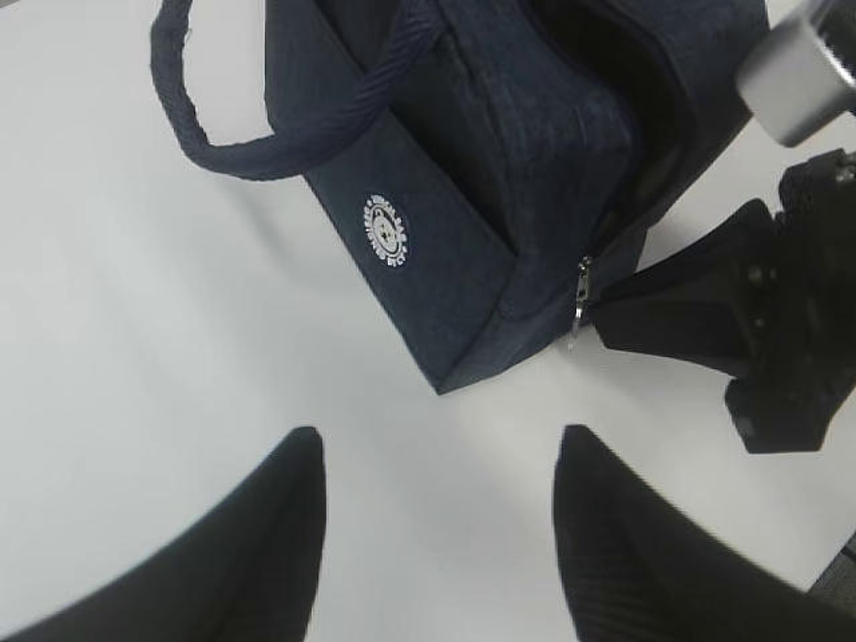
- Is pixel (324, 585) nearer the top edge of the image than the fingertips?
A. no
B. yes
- A
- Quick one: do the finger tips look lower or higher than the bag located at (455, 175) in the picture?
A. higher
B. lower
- B
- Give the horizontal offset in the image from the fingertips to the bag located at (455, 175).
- right: 0.004 m
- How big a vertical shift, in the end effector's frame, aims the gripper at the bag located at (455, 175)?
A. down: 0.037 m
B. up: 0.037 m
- B
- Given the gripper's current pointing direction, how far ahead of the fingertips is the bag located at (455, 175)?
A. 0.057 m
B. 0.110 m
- B
